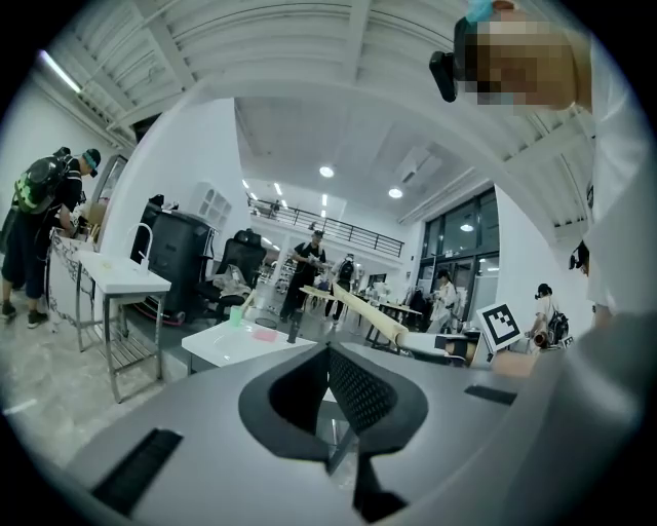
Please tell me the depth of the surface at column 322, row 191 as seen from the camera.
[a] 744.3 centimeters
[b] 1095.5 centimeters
[a] 744.3 centimeters
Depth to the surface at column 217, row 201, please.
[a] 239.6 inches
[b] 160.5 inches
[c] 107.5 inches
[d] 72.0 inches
[c] 107.5 inches
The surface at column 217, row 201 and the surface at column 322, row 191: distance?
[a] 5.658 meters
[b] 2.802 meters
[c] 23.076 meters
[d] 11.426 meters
[a] 5.658 meters
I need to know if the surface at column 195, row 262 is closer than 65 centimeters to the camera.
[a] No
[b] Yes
[a] No
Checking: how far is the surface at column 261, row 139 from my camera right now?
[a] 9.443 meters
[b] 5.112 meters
[b] 5.112 meters
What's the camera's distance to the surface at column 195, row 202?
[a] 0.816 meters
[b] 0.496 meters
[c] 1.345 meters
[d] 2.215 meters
[d] 2.215 meters
